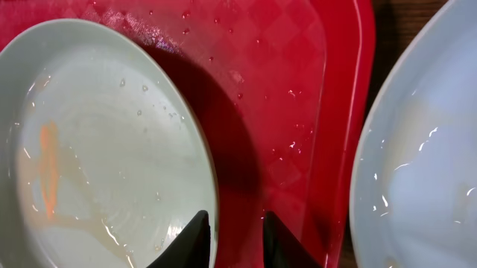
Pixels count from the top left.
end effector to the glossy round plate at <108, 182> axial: 4.5 centimetres
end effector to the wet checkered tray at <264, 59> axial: 4.3 centimetres
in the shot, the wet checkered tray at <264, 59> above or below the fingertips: Above
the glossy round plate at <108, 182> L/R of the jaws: Left
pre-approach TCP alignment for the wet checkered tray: 1.3 centimetres right; 5.6 centimetres up
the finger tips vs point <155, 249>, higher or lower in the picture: Higher
